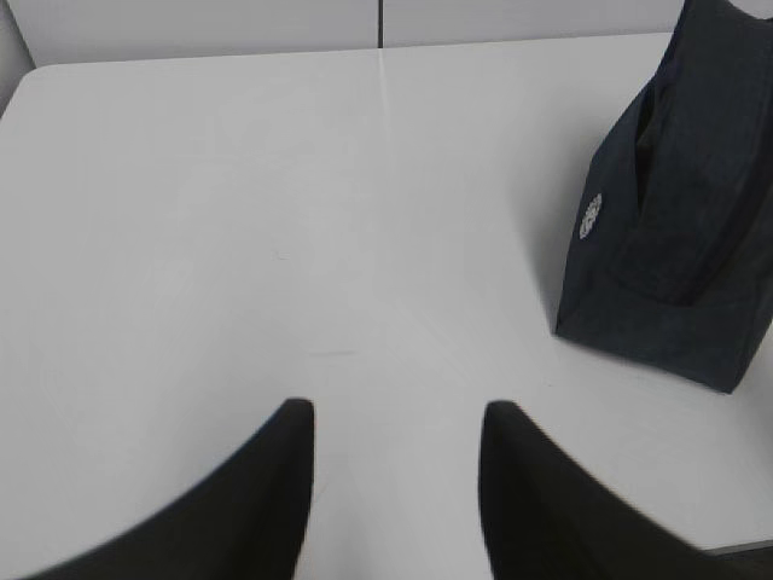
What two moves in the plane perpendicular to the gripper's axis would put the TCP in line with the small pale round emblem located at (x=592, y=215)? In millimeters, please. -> right 132, down 32
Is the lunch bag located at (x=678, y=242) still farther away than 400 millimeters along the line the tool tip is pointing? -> No.
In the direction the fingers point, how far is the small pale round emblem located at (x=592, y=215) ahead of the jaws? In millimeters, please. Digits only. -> 284
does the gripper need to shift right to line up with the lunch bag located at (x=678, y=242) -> Yes.
